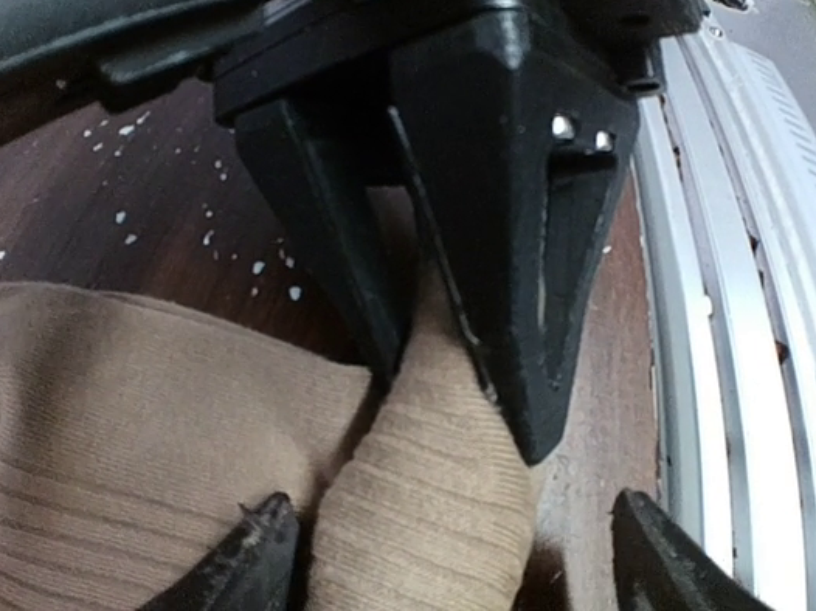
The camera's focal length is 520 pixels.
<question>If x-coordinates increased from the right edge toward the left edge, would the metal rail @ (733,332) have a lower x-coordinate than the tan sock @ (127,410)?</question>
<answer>Yes</answer>
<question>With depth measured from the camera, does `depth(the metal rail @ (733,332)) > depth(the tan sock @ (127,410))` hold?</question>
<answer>Yes</answer>
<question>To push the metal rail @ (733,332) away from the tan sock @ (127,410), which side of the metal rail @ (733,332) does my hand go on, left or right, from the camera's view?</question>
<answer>Left</answer>
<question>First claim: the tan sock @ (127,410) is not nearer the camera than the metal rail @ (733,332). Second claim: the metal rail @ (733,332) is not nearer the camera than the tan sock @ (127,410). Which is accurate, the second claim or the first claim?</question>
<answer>The second claim</answer>
